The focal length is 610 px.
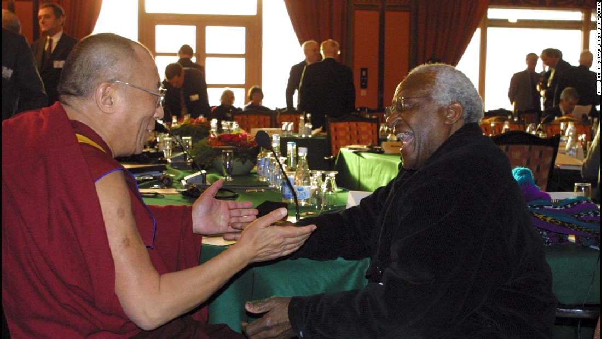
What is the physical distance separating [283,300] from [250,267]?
0.33 metres

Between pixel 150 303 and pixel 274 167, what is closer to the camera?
pixel 150 303

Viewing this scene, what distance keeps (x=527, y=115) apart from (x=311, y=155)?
404 centimetres

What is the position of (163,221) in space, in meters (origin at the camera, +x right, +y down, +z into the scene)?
(-0.40, 0.15, 1.77)

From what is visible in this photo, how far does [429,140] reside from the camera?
1.79 m

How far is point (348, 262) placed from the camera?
1.90m

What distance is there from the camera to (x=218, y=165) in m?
3.53

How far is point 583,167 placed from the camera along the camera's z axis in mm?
3203

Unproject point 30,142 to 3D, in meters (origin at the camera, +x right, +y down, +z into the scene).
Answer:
(-0.55, -0.06, 1.23)

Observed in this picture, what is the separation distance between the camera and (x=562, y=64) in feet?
28.6

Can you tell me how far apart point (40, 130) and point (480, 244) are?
0.97 m

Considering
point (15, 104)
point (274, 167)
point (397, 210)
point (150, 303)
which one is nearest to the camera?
point (150, 303)

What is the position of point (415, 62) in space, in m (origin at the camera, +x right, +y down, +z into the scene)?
(2.01, -1.89, 10.68)

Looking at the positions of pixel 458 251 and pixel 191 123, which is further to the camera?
pixel 191 123

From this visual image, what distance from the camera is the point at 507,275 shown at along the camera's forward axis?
4.63ft

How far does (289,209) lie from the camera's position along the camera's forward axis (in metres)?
2.47

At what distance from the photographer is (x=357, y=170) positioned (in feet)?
15.9

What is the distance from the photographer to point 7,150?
1228 millimetres

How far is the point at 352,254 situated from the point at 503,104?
1013 centimetres

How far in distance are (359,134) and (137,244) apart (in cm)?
489

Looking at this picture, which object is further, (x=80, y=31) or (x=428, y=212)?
(x=80, y=31)

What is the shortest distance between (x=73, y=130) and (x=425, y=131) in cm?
99

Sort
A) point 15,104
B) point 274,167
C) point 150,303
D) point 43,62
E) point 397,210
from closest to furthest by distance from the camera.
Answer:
point 150,303 → point 397,210 → point 274,167 → point 15,104 → point 43,62
